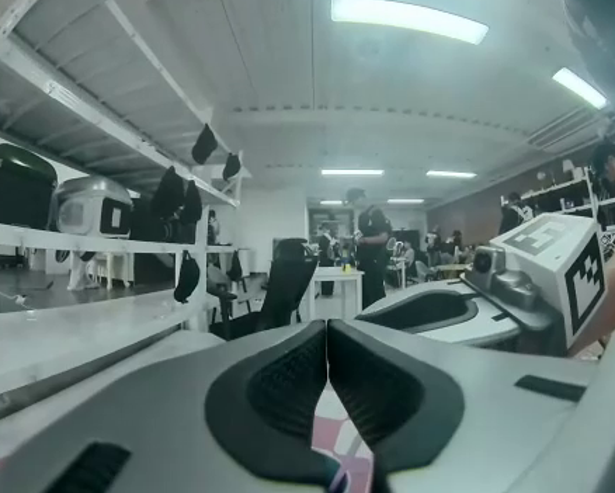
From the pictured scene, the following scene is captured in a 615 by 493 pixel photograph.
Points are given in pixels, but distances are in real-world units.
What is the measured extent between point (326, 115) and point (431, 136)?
1.877 meters

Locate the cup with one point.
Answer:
(340,485)

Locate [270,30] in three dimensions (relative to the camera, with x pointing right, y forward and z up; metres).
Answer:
(-0.354, 1.289, 1.871)

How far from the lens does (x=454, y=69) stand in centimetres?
152.1

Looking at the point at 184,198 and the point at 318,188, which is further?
the point at 318,188

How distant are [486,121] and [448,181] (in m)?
2.423

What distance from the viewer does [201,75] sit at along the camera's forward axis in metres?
1.736

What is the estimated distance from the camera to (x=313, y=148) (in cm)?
357.1

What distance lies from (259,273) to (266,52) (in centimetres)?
478.3

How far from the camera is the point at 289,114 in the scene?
2549mm

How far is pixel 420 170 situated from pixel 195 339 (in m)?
5.119

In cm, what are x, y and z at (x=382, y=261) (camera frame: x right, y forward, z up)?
(82.4, 225.8, -18.0)

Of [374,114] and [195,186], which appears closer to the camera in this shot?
[195,186]

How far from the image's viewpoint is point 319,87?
2.087 meters

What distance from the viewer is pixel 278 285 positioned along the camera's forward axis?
1.230 meters

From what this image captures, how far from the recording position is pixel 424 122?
2492mm

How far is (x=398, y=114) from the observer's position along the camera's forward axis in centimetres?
249.1

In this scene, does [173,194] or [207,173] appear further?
[207,173]
